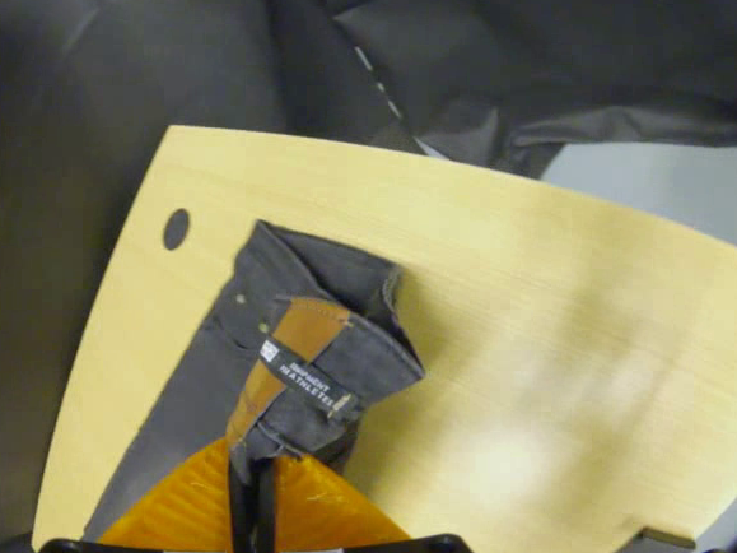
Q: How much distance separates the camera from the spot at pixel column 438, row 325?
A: I'd estimate 26.2 cm.
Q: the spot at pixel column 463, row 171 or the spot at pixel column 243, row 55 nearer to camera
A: The spot at pixel column 463, row 171 is nearer.
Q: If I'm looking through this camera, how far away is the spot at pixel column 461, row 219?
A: Somewhere near 26.9 cm.
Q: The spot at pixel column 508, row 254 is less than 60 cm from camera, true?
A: Yes
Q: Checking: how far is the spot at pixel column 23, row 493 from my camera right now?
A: Maybe 48.9 cm.
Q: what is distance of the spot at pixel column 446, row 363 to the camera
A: The spot at pixel column 446, row 363 sits about 25.3 cm away.
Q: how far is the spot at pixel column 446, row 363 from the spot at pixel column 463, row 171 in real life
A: Roughly 14.5 cm.
